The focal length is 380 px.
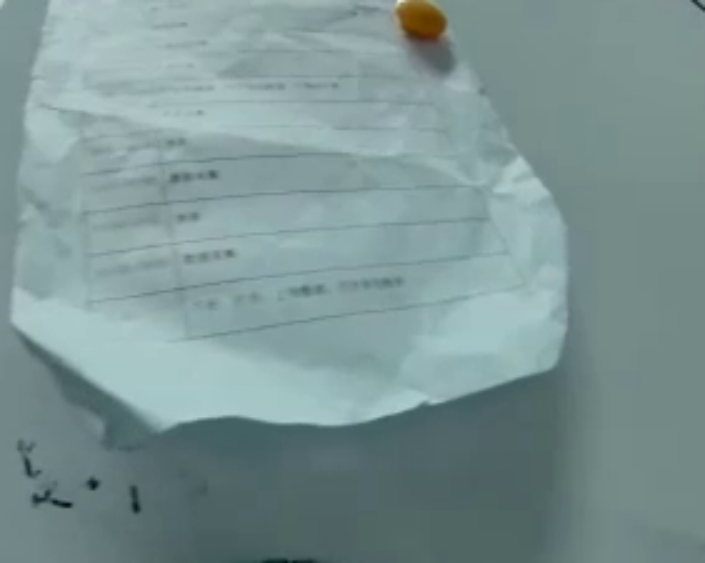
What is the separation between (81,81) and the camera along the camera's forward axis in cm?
14.1

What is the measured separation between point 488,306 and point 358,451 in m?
0.08

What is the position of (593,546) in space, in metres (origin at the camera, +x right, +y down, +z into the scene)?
(0.145, 0.138, 0.167)

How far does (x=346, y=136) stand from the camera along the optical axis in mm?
174

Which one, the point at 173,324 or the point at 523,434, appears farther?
the point at 523,434

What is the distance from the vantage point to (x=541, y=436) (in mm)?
171

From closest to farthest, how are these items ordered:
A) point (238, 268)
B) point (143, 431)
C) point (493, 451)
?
point (143, 431) < point (238, 268) < point (493, 451)

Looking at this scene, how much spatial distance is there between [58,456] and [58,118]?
0.14 metres

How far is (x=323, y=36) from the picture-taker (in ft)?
0.66

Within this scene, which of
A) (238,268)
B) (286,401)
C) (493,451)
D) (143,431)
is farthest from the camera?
(493,451)

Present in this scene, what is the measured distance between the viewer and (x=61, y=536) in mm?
94

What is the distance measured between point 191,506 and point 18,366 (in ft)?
0.29

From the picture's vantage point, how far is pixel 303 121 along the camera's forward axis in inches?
6.71

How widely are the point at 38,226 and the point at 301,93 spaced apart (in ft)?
0.42

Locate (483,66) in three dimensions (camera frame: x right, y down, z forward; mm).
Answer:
(83, -135, 231)

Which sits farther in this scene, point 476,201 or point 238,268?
point 476,201

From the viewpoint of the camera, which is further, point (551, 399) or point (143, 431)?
point (551, 399)

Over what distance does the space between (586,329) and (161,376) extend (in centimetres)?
21.3

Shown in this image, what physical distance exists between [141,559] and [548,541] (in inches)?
7.66

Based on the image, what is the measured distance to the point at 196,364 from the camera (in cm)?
10.0

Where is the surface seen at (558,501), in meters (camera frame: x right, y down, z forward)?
(0.111, 0.105, 0.165)

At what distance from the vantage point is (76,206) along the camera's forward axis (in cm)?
11.5

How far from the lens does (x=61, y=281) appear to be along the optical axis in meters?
0.10
